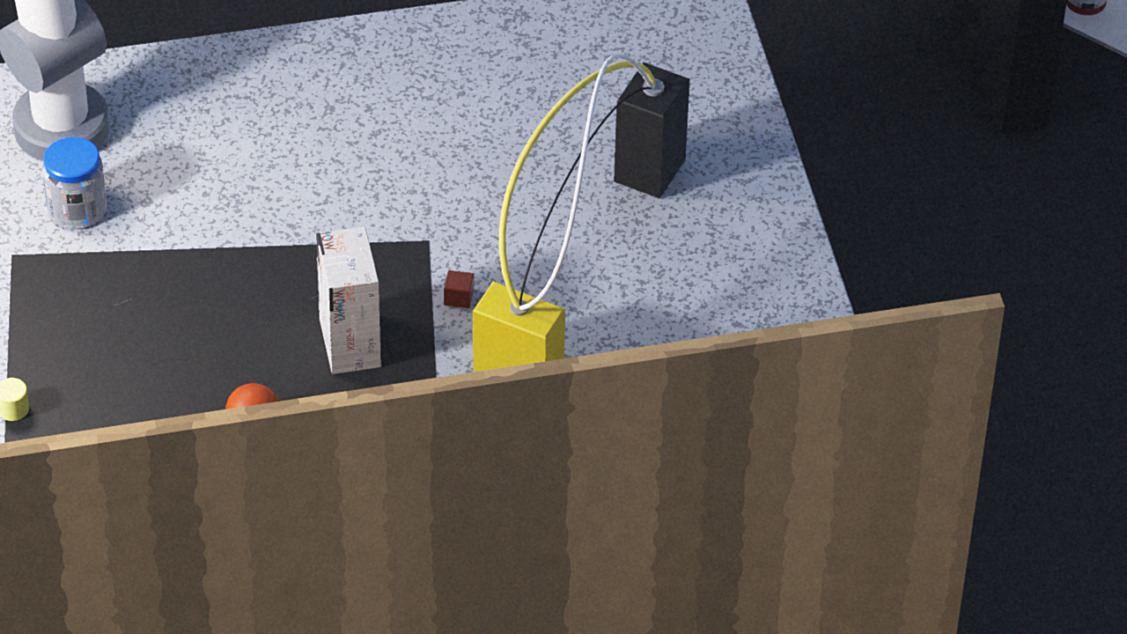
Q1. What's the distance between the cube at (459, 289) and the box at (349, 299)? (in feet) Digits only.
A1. 0.7

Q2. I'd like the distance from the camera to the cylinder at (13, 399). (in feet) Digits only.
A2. 16.4

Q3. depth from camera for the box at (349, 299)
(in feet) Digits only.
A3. 16.4

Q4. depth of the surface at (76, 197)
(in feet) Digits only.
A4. 17.0

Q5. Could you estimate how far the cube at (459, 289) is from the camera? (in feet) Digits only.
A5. 16.9

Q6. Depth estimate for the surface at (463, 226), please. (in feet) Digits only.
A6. 17.2

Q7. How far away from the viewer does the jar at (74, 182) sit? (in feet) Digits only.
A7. 17.0

